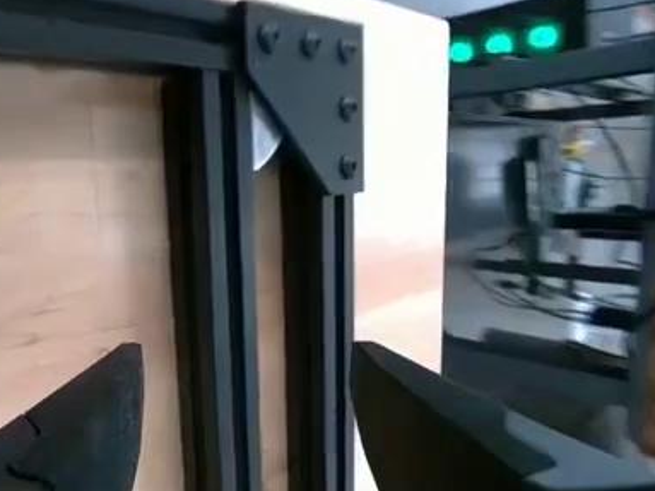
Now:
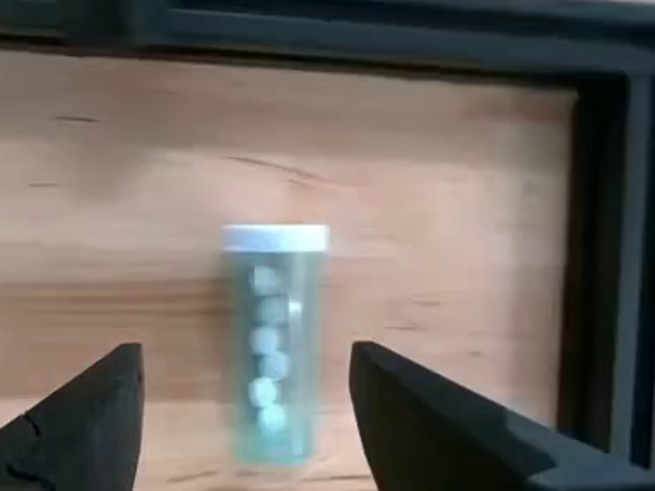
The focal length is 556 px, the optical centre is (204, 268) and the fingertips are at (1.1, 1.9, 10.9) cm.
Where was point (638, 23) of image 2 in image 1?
[203, 17]
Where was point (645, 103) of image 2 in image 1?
[216, 96]
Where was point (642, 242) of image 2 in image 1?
[225, 224]
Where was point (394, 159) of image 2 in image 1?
out of view
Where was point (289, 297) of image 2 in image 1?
out of view
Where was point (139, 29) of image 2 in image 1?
out of view
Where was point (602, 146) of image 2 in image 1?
[187, 135]
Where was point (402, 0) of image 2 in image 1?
out of view
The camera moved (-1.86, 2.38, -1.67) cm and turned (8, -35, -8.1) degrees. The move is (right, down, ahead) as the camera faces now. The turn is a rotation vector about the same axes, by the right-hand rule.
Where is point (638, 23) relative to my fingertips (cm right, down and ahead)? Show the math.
Match in image 1: (203, 17)
Lens distortion: small
With the camera's turn undone = (203, 17) rotated by (-8, 35, 8.1) degrees = (620, 91)
Disparity in y = 91 − 23 = 68 px
Pixels from centre = 91 − 268 = -177 px
Depth = (focal length × move down − pixels from centre × move ahead) / disparity = (556 × 2.38 − (-177) × (-1.67)) / 68 = (1323.28 − 295.59) / 68 = 1027.69 / 68 = 15.1 cm
Right of the camera ≈ 12.0 cm
Down from the camera ≈ -6.7 cm
From the fingertips = (right, down, depth) − fingertips = (12.0, -6.7, 15.1) − (1.1, 1.9, 10.9) = (10.9, -8.6, 4.2) cm
Would closing now pinch that exact spot? no
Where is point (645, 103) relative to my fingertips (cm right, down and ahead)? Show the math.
Match in image 1: (216, 96)
Lens distortion: small
With the camera's turn undone = (216, 96) rotated by (-8, 35, 8.1) degrees = (629, 181)
Disparity in y = 181 − 103 = 78 px
Pixels from centre = 181 − 268 = -87 px
Depth = (focal length × move down − pixels from centre × move ahead) / disparity = (556 × 2.38 − (-87) × (-1.67)) / 78 = (1323.28 − 145.29) / 78 = 1177.99 / 78 = 15.1 cm
Right of the camera = (x − centre x) × depth / focal length = (645 − 204) × 15.1 / 556 = 12.0 cm
Down from the camera = (y − centre y) × depth / focal length = (103 − 268) × 15.1 / 556 = -4.5 cm
From the fingertips = (right, down, depth) − fingertips = (12.0, -4.5, 15.1) − (1.1, 1.9, 10.9) = (10.9, -6.4, 4.2) cm
Would closing now pinch that exact spot? no
